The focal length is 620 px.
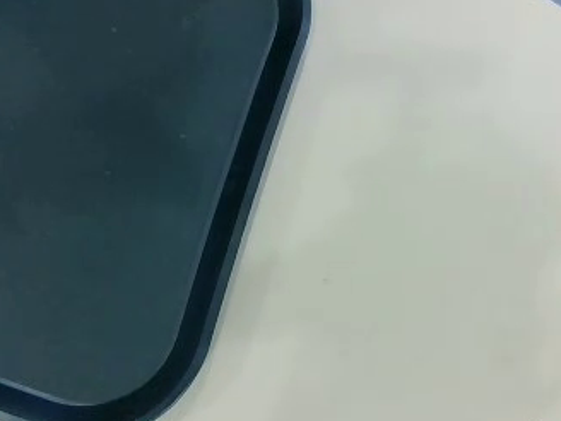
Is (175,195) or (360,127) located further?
(360,127)

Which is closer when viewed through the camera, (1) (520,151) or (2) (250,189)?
(2) (250,189)

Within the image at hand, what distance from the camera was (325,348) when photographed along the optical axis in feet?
0.942

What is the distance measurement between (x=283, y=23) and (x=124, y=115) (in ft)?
0.296

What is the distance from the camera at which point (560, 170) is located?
329mm

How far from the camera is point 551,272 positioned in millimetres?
319

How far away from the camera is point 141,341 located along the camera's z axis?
10.50 inches

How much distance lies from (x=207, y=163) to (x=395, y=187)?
0.310ft

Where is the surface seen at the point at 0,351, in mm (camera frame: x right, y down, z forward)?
(-127, 61, 253)

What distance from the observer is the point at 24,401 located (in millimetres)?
248

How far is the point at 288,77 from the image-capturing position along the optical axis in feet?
0.947

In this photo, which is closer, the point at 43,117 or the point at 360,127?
the point at 43,117

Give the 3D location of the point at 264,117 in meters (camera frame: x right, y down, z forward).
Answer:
(-0.008, -0.044, 0.286)

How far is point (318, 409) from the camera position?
28.3 cm

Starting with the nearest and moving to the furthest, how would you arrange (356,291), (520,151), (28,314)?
(28,314), (356,291), (520,151)

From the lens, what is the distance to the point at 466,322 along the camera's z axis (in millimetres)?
304

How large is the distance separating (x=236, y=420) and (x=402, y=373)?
0.085 m

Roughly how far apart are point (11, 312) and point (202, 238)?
0.094m

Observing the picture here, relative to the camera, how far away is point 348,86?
0.308m

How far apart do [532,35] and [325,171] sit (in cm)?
16.0

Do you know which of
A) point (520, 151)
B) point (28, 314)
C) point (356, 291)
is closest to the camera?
point (28, 314)

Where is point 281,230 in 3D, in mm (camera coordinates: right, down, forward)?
(0, 9, 291)

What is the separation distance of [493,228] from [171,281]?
16.9 cm
